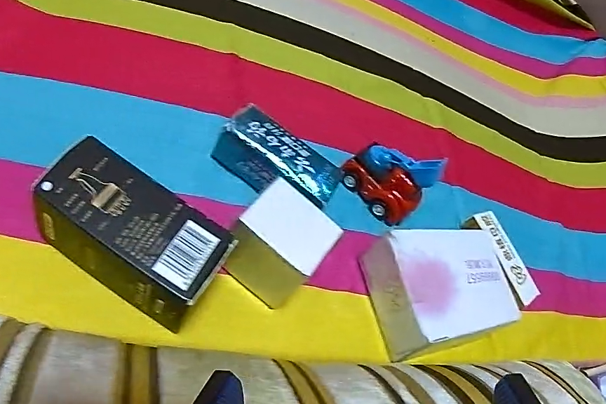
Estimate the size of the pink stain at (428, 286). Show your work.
True size: about 3.5 cm
Opposite edges: (426, 254), (431, 316)
Size in the image = sqrt((431 - 426)^2 + (316 - 254)^2) = 62 px
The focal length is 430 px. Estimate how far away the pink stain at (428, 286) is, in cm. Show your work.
Depth = focal length * true size / size in the image = 430 * 3.5 / 62 = 24.3 cm
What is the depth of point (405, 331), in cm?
22.4
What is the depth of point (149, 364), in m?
0.138
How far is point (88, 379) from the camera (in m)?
0.116
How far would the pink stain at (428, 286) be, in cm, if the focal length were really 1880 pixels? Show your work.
Depth = focal length * true size / size in the image = 1880 * 3.5 / 62 = 106.1 cm
